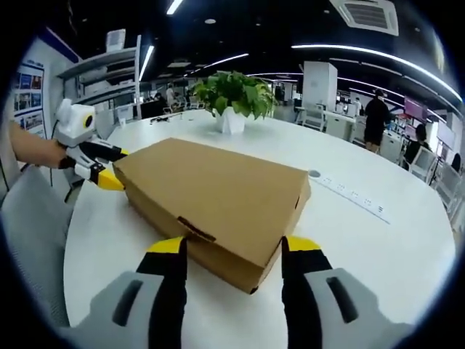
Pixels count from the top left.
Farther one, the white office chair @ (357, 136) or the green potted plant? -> white office chair
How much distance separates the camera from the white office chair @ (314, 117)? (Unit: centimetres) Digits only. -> 270.1
